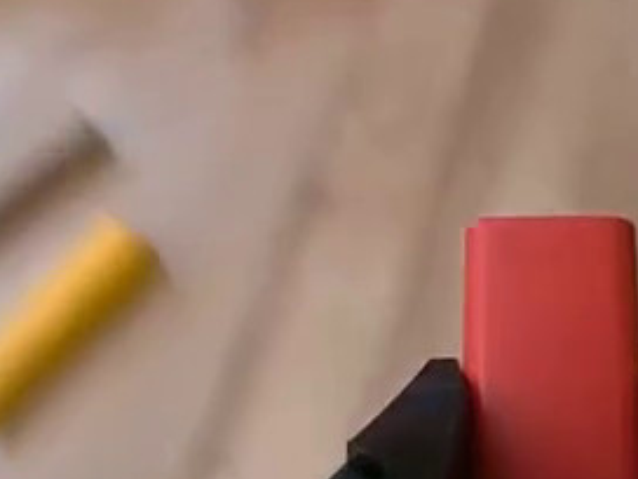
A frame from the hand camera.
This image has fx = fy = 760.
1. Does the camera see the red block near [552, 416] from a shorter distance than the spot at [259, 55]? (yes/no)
Yes
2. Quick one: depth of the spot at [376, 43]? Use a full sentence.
Relative to the camera, the spot at [376, 43] sits at a depth of 0.317 meters.
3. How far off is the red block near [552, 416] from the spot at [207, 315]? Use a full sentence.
The vector from the spot at [207, 315] to the red block near [552, 416] has a length of 0.185 meters.
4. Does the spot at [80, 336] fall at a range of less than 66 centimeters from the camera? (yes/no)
Yes
